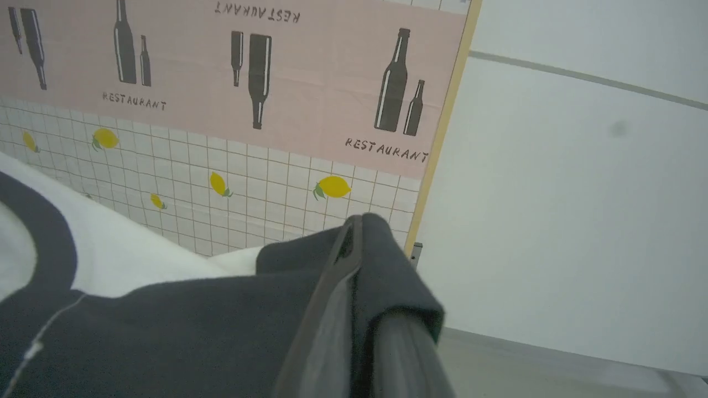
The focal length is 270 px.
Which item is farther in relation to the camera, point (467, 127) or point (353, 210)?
point (467, 127)

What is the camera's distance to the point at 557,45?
60.0cm

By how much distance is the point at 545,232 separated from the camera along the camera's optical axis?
0.748 m

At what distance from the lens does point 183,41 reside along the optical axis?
0.541 meters

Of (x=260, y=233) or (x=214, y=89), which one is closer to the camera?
(x=214, y=89)

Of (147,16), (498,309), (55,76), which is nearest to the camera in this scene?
(147,16)

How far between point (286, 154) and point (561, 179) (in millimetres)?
700

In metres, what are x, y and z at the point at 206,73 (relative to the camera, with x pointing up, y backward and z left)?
(0.259, -0.560, 0.308)

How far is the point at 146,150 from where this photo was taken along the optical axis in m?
0.644

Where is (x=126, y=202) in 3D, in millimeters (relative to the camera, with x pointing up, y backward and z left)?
(-13, -709, 609)

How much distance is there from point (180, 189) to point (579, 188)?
40.40 inches

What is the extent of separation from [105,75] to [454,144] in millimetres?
848

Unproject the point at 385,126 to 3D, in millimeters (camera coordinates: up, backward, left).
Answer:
(142, -545, -64)

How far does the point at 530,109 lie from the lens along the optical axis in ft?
2.143

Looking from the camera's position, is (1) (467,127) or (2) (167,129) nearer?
(2) (167,129)

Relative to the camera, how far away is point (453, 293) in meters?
0.857

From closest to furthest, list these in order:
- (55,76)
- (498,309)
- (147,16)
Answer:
1. (147,16)
2. (55,76)
3. (498,309)

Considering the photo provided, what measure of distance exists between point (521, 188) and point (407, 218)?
356 mm

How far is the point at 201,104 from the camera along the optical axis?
58.4cm

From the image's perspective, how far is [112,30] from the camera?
552 mm

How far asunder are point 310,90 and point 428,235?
0.520 m

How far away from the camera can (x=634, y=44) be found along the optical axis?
0.574 meters

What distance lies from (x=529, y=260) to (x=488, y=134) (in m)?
0.397
